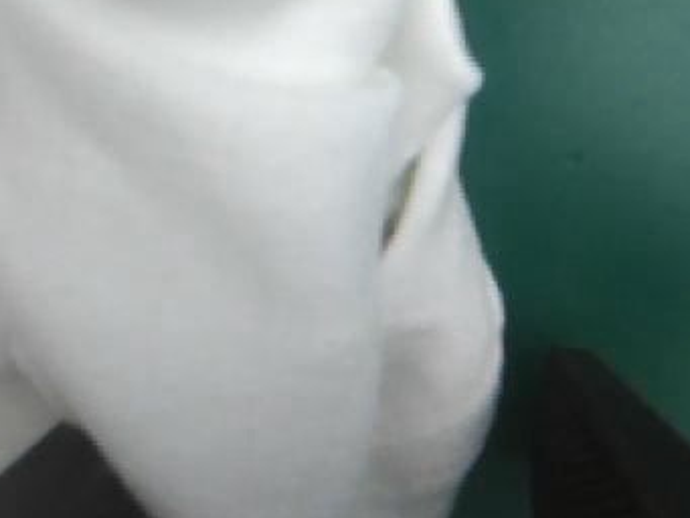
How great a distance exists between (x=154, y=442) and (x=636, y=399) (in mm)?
49

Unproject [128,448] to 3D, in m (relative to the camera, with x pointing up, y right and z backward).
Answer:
(-0.017, -0.020, -0.095)

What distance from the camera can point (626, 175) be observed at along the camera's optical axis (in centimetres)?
12.1

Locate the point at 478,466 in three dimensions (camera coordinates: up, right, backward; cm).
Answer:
(-2.7, 1.7, -13.4)

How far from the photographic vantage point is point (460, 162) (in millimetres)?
122

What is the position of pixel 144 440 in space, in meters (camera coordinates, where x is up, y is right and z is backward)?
(-0.017, -0.019, -0.096)

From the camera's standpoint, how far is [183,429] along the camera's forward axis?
0.09 meters

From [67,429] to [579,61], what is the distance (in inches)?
2.74

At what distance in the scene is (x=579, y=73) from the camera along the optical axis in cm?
11.7

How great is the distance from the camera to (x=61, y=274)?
89 mm

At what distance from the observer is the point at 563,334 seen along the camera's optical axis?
0.419ft

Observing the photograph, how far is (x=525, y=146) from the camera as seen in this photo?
4.75 inches

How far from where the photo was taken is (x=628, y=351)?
12.8 centimetres

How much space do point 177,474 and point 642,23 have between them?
7.2cm

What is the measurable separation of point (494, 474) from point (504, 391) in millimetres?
12

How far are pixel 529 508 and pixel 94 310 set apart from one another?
7.1 centimetres

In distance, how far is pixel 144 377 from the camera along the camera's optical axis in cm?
9.1
